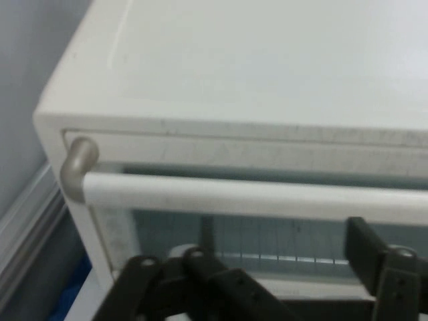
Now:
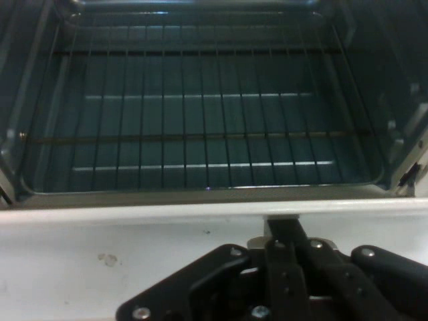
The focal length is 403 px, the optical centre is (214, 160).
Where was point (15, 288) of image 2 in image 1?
out of view
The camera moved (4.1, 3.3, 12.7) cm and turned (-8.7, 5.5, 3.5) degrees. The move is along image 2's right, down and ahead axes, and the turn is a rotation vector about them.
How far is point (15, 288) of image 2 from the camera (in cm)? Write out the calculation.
Match in image 1: out of view, so can't triangulate
Estimated depth ≈ 36.5 cm
